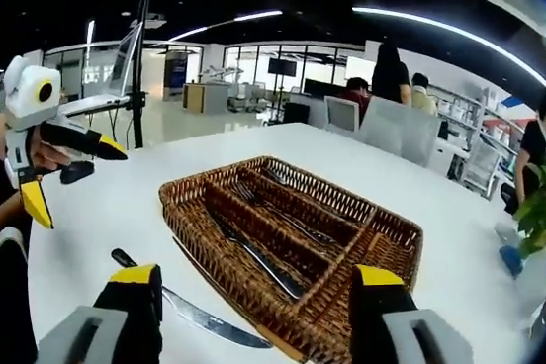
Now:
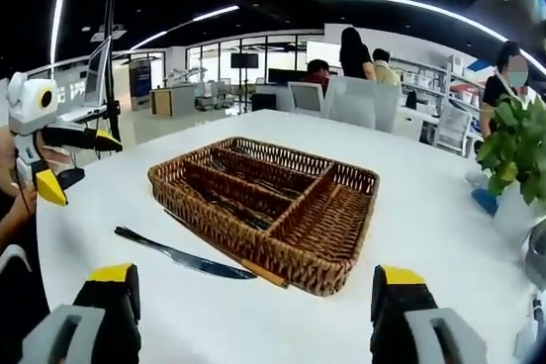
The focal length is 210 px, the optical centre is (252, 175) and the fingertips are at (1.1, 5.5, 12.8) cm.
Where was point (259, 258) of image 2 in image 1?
[279, 329]
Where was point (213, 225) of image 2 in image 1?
[228, 278]
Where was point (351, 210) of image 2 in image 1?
[387, 268]
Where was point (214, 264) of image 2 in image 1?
[223, 325]
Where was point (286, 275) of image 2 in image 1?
[307, 352]
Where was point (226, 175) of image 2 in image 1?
[252, 210]
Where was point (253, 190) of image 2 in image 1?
[284, 238]
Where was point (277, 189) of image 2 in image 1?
[310, 233]
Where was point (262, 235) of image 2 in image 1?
[290, 313]
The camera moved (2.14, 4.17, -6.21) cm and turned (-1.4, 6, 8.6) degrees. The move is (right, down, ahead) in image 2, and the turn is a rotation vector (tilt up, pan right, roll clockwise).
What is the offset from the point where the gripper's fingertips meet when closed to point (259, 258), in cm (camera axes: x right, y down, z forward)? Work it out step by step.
In image 1: (279, 329)
Lens distortion: too large to triangulate
Depth ~ 22.2 cm
Right of the camera ~ 0.8 cm
Down from the camera ~ 9.4 cm
From the fingertips = (right, down, depth) - fingertips = (0.8, 9.4, 22.2) - (1.1, 5.5, 12.8) = (-0.3, 3.9, 9.4) cm
Between the fingers? no
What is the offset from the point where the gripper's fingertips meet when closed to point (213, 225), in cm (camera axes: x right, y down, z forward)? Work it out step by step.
In image 1: (228, 278)
Lens distortion: too large to triangulate
Depth ~ 25.5 cm
Right of the camera ~ -5.0 cm
Down from the camera ~ 6.3 cm
From the fingertips = (right, down, depth) - fingertips = (-5.0, 6.3, 25.5) - (1.1, 5.5, 12.8) = (-6.1, 0.8, 12.7) cm
Between the fingers? no
